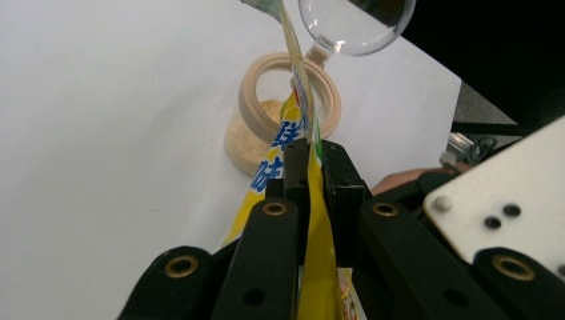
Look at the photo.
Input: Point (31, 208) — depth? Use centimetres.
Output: 21.7
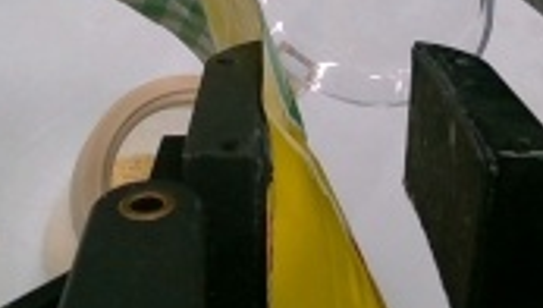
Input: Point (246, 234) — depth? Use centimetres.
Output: 8.1
